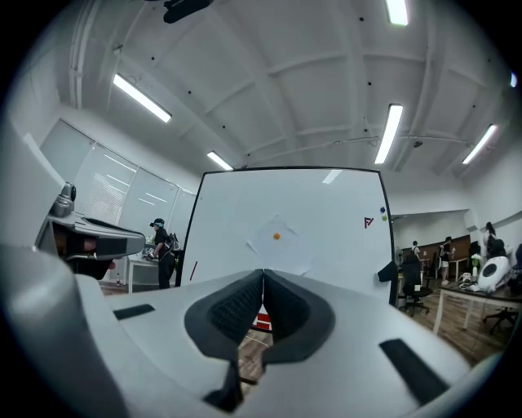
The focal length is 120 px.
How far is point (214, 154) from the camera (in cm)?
248.4
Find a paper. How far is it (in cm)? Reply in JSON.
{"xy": [280, 247], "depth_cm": 59.6}
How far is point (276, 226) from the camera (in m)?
0.637
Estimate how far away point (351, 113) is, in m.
1.859
